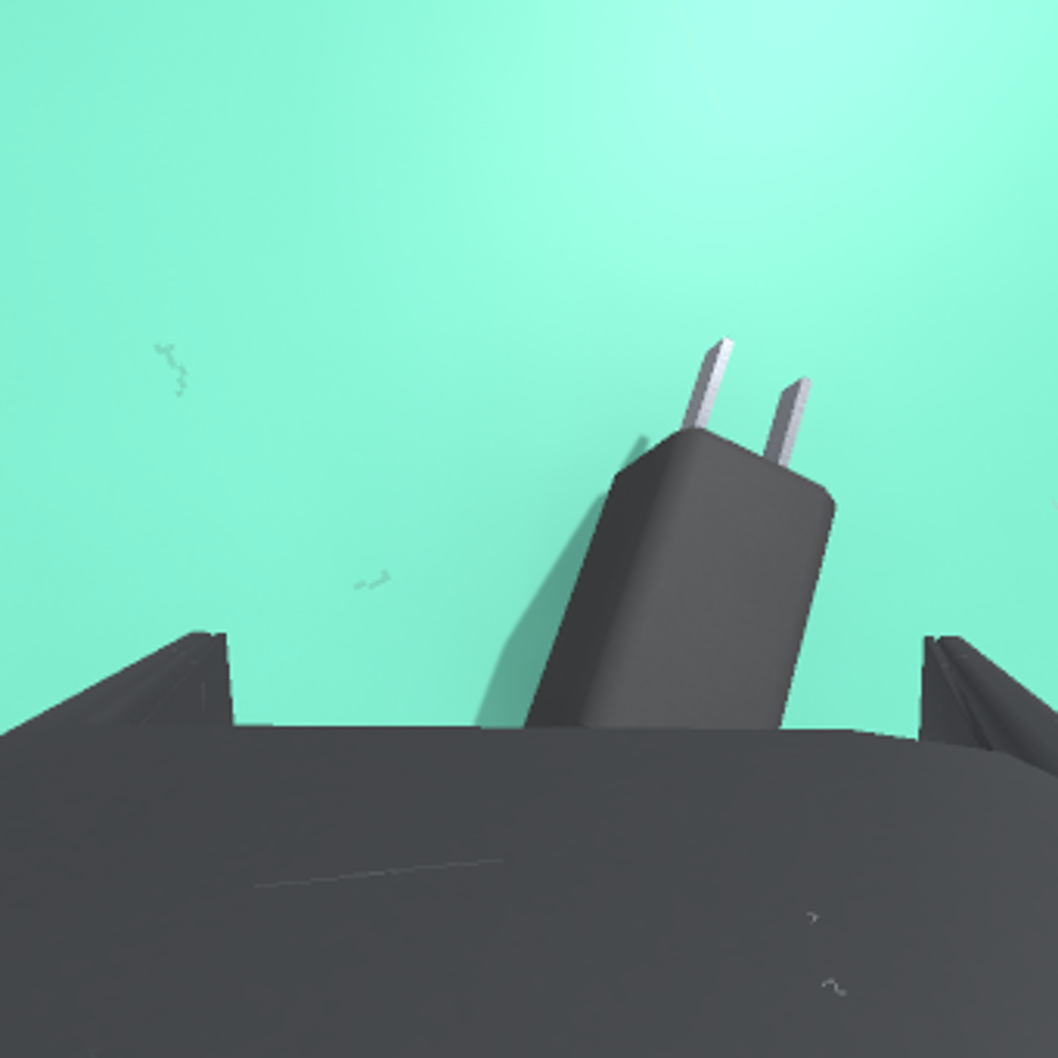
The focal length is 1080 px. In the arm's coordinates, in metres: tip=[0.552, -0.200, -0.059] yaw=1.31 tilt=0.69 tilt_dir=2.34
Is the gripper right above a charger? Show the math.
Charger: at (693, 581)
Going straight down, the gripper lands at: (490, 706)
Offset right in the image ≈ 0.015 m
Offset up in the image ≈ 0.012 m
Image right, in the arm's axes = (cos(yaw), sin(yaw)) = (cos(1.31), sin(1.31)) = (0.258, 0.966)
Image up, in the arm's axes = (-sin(yaw), cos(yaw)) = (-0.966, 0.258)
Move = offset right · image right + offset up · image up = 0.015 · (0.258, 0.966) + 0.012 · (-0.966, 0.258) = (-0.008, 0.018) m
Goal = tip + move = (0.552, -0.200) + (-0.008, 0.018) = (0.544, -0.182) m
Distance to move = √((-0.008)² + 0.018²) = 0.01970 m
Lined up (within 0.02 m)? 0.01970 < 0.02, so yes
